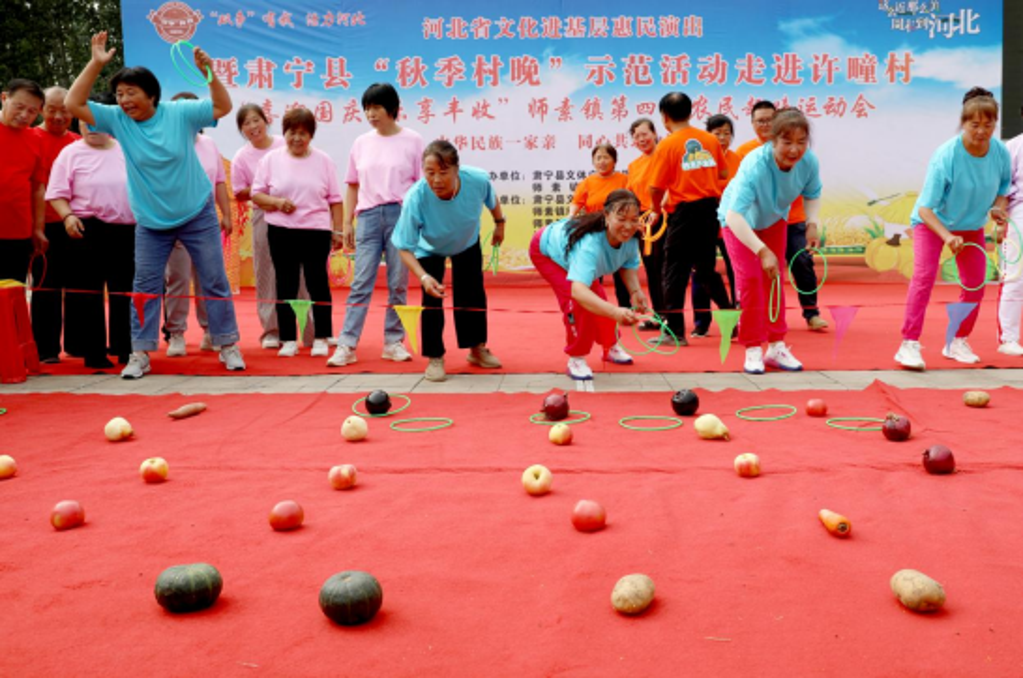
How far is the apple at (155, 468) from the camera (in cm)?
316.2
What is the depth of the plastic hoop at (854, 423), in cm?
391.9
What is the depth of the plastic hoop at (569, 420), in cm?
408.2
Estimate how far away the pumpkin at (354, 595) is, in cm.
199.5
